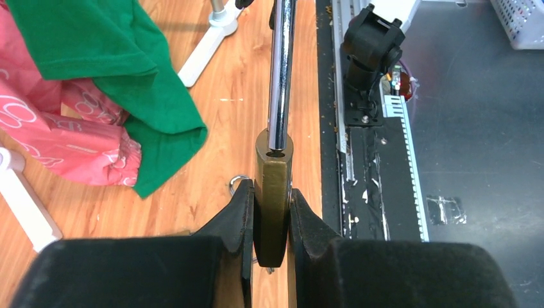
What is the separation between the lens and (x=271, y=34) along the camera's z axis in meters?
0.59

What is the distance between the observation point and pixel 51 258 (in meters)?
0.03

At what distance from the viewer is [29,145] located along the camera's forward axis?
303 millimetres

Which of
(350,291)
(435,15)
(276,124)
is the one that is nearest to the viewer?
(350,291)

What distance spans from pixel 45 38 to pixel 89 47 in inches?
1.29

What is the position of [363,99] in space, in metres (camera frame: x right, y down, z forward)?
(0.161, -0.107, 0.515)

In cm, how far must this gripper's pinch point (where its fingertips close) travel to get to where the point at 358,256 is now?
11.7

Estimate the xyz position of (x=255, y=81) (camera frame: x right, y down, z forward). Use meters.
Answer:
(-0.041, -0.148, 0.541)

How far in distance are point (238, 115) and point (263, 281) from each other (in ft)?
1.48

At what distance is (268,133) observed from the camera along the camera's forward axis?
103 mm

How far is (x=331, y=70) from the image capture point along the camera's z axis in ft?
1.87

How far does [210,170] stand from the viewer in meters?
0.46

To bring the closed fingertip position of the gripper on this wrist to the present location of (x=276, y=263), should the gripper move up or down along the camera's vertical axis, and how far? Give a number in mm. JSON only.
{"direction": "down", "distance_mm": 24}

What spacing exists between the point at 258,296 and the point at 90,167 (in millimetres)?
407

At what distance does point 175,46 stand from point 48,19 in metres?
0.36

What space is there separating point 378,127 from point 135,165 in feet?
1.37

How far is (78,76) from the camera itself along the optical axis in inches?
11.07

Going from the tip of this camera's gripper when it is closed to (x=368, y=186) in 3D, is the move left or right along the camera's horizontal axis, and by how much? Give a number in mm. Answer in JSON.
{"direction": "right", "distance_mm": 151}

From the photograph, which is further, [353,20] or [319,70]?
[319,70]

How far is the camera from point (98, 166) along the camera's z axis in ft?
1.25

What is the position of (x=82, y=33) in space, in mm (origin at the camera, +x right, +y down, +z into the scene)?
(-181, -115, 255)

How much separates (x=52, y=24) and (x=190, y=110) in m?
0.26

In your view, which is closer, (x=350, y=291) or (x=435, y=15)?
(x=350, y=291)

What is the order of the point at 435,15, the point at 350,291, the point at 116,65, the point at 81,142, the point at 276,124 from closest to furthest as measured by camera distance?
the point at 350,291
the point at 276,124
the point at 116,65
the point at 81,142
the point at 435,15

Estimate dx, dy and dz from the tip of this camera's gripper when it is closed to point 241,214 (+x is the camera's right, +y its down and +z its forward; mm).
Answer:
(-12, 2, -52)

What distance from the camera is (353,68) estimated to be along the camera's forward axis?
0.48 metres

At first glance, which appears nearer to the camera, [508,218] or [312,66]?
[508,218]
